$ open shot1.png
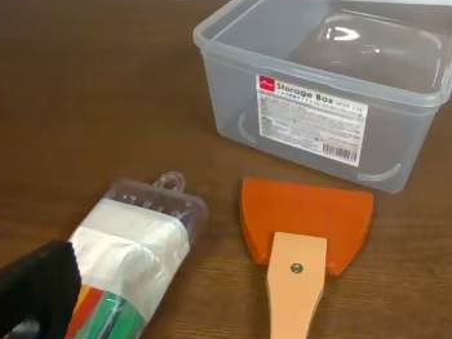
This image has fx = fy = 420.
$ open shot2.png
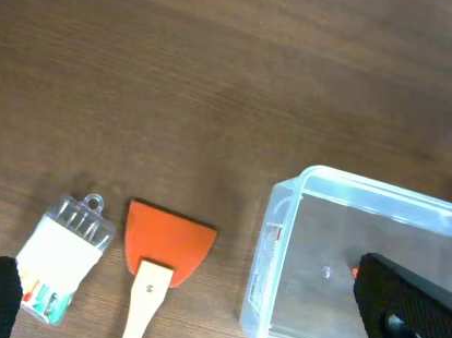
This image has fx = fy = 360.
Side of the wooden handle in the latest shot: left.
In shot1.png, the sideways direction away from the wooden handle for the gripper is left.
